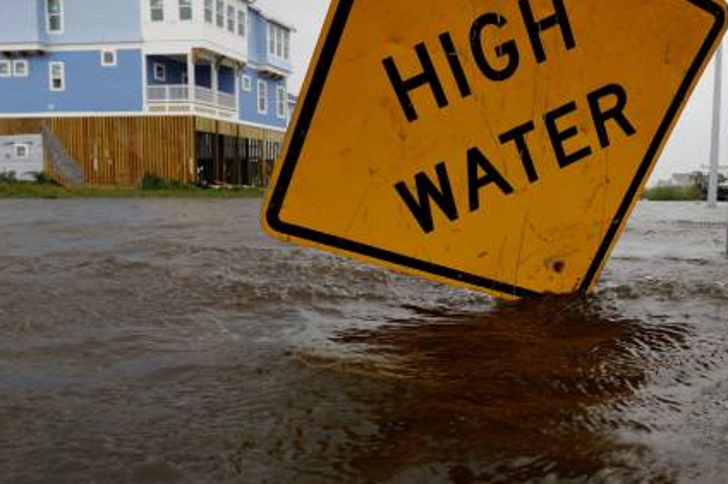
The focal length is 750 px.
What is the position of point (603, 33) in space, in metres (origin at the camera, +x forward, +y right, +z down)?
(2.69, 0.89, -0.77)

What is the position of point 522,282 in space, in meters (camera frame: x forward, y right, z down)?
(2.86, 0.63, 0.16)

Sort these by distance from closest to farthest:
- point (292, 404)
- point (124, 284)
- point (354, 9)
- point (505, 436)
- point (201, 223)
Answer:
point (505, 436), point (292, 404), point (354, 9), point (124, 284), point (201, 223)

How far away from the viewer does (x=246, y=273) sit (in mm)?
4504

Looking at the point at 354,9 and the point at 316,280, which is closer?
the point at 354,9

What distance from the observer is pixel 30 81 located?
37.6 meters

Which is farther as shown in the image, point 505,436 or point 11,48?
point 11,48

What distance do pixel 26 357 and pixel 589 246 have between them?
6.45ft

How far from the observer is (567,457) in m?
1.43

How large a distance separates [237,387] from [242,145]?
39.2 meters

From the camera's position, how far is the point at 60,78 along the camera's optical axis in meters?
37.2

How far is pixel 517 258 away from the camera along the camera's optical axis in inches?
111

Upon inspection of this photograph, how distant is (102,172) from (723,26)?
36.1 meters

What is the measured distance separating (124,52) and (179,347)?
36340mm

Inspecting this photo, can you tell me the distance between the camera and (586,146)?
2.74 metres

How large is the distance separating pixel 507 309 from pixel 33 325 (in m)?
1.77

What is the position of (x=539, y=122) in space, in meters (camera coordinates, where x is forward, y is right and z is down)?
(2.67, 0.65, -0.43)

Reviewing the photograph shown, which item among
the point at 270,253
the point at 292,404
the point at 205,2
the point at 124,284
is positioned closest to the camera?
the point at 292,404

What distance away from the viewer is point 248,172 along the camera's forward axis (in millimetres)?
40687

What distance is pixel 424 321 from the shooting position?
9.79 feet

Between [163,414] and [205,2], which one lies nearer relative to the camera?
[163,414]

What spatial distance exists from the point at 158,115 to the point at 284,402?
117ft

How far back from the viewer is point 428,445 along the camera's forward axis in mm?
1545
